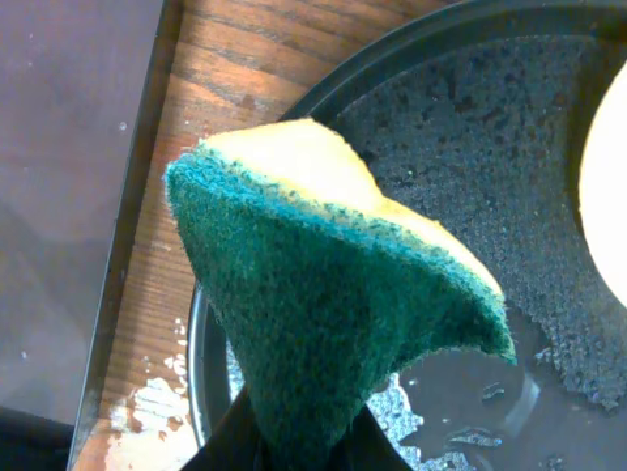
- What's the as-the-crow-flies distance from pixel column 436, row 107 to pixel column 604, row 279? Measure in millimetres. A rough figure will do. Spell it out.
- one hundred thirteen millimetres
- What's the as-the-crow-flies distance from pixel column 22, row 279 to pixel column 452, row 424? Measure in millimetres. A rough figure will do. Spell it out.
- two hundred forty-two millimetres
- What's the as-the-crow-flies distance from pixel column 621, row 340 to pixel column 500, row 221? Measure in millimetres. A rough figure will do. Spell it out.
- ninety-two millimetres
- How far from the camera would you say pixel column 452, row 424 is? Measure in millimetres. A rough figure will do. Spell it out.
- two hundred twenty-nine millimetres
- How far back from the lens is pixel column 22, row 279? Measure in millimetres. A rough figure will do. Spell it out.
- two hundred eighteen millimetres
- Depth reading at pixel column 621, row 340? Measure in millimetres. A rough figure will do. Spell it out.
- two hundred twenty-eight millimetres
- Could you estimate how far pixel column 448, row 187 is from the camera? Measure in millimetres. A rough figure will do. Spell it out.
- two hundred sixteen millimetres
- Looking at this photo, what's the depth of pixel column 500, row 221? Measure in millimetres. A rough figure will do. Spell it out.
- two hundred nineteen millimetres
